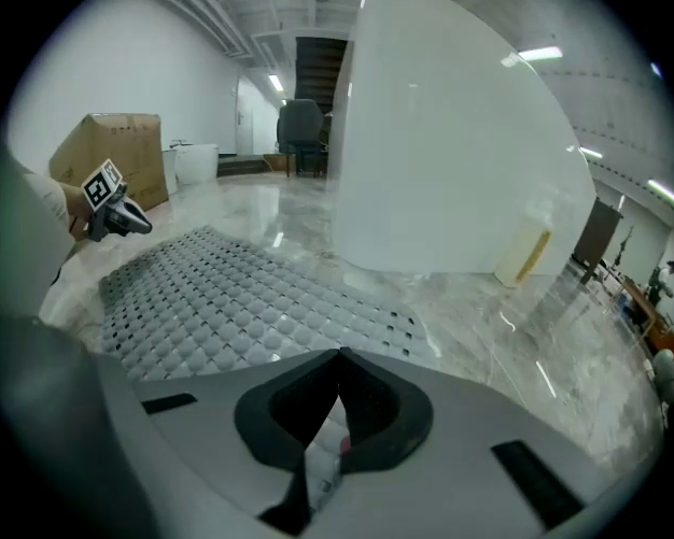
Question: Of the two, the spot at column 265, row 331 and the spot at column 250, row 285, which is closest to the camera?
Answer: The spot at column 265, row 331

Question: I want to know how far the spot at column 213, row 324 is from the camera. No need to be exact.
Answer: 19 cm

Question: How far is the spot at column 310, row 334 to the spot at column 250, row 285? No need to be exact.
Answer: 14 cm

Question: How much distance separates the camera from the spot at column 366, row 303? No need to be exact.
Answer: 26 cm

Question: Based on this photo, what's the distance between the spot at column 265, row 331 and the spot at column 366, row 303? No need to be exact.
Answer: 16 cm

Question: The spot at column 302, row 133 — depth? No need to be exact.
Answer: 134 cm

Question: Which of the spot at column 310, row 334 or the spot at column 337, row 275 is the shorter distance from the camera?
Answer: The spot at column 310, row 334

